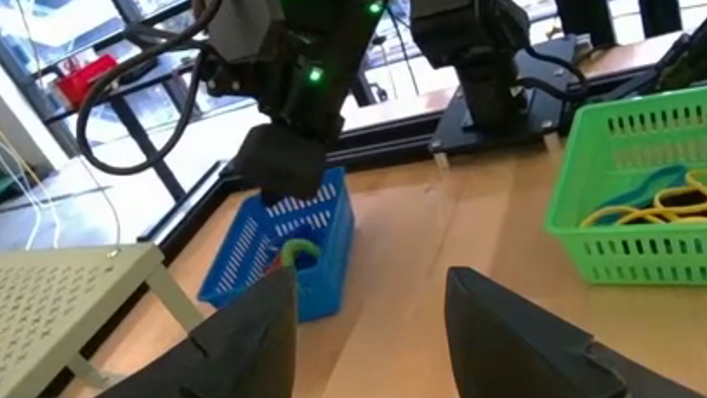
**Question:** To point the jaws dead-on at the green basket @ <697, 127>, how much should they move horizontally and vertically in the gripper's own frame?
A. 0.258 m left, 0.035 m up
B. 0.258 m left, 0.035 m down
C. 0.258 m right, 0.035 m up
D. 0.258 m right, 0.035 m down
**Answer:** D

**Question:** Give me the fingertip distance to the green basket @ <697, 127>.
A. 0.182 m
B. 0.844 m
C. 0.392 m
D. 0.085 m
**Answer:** C

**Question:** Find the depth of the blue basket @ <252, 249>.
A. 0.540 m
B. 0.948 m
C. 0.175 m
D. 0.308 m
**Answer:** A

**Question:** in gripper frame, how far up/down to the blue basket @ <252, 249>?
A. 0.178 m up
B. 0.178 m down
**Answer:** B

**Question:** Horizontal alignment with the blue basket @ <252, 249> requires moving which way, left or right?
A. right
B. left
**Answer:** B

